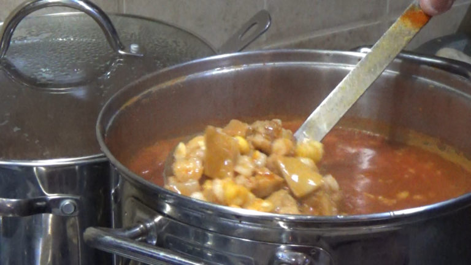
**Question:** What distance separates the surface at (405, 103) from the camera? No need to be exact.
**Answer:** about 91 cm

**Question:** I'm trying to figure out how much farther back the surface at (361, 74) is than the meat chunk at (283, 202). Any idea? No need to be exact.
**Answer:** about 11 cm

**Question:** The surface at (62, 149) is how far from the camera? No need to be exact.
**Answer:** about 81 cm

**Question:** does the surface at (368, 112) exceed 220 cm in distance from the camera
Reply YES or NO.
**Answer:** NO

